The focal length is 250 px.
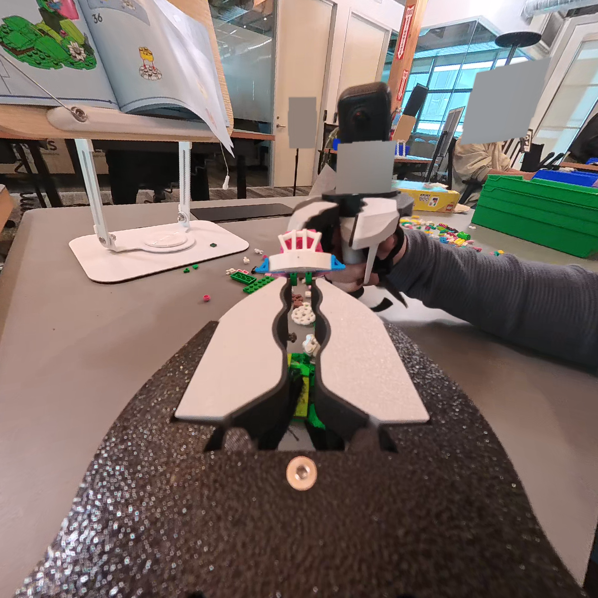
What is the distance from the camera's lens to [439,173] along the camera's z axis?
125.92 inches

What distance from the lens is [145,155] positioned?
5.064 feet

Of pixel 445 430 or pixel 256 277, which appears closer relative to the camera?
pixel 445 430

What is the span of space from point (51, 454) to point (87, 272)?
0.760ft

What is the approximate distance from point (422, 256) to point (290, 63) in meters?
4.676

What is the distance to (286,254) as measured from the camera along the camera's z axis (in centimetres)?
12.5

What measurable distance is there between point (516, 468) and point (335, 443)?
12.6cm

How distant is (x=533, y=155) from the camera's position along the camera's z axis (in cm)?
346.5

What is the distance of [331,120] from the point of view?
13.895 feet

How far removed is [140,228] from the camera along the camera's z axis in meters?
0.433

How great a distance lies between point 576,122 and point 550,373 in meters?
7.301

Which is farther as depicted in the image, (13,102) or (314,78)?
(314,78)

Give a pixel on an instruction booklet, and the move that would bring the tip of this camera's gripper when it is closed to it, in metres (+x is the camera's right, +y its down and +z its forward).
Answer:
(97, 55), offset (-0.197, -0.229, 0.101)

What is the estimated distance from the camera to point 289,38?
3.408 meters

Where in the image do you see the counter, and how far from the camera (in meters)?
(97, 339), 0.226 meters

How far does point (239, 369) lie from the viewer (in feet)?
0.249

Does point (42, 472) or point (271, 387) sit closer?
point (271, 387)

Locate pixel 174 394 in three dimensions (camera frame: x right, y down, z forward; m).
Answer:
(-0.034, 0.026, 0.068)

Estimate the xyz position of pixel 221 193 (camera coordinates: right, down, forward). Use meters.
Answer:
(-1.139, -1.549, 3.676)
